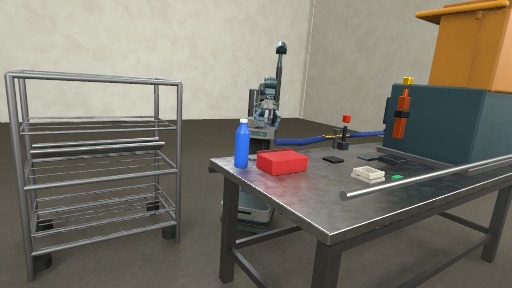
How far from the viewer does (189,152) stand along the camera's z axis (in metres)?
5.130

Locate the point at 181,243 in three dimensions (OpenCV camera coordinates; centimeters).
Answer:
(-60.9, 81.4, 237.6)

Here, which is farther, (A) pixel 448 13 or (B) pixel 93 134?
(B) pixel 93 134

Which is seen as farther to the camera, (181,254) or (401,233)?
(401,233)

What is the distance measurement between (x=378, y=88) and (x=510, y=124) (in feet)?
21.486

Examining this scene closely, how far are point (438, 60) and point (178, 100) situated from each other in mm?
1818

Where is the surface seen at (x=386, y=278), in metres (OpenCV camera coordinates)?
(0.957, 0.986, 2.129)

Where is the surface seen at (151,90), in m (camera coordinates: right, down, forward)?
(-2.895, -1.482, 8.045)

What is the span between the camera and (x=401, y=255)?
2.437 metres

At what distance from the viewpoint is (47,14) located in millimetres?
6468

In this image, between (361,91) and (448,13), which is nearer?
(448,13)

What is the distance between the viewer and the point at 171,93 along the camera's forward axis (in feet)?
27.449

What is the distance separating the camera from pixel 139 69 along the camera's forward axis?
775.7cm

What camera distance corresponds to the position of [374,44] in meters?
8.285

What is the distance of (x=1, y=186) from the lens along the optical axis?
319.3cm

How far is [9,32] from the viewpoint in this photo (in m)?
6.192

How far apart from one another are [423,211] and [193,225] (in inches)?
76.06

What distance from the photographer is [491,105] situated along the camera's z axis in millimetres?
1830

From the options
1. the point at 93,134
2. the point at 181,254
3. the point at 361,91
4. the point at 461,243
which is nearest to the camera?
the point at 181,254

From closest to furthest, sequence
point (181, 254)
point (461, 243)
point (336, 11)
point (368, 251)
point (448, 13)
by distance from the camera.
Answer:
point (448, 13), point (181, 254), point (368, 251), point (461, 243), point (336, 11)

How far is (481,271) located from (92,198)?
362.0 centimetres

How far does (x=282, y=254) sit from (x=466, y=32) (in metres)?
1.997

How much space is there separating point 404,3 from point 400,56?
1.328 m
